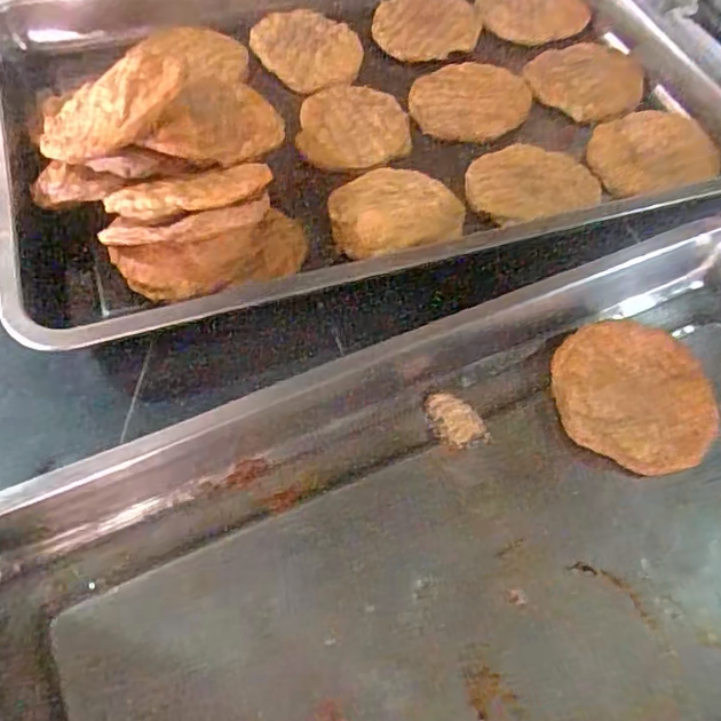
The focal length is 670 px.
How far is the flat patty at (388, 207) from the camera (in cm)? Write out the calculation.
Endpoints: (331, 233), (464, 205)
Actual span: about 10.3 cm
Apparent span = sqrt((464 - 331)^2 + (233 - 205)^2) = 136 px
Depth = focal length * actual span / apparent span = 670 * 10.3 / 136 = 50.7 cm
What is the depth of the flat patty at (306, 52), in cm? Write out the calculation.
Endpoints: (251, 51), (364, 52)
Actual span: about 10.5 cm
Apparent span = sqrt((364 - 251)^2 + (52 - 51)^2) = 113 px
Depth = focal length * actual span / apparent span = 670 * 10.5 / 113 = 62.3 cm
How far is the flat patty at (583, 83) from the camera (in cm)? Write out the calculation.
Endpoints: (523, 78), (644, 78)
Actual span: about 11.5 cm
Apparent span = 644 - 523 = 121 px
Depth = focal length * actual span / apparent span = 670 * 11.5 / 121 = 63.7 cm
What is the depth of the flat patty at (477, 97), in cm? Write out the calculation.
Endpoints: (407, 102), (532, 102)
Actual span: about 11.2 cm
Apparent span = 532 - 407 = 125 px
Depth = focal length * actual span / apparent span = 670 * 11.2 / 125 = 60.0 cm
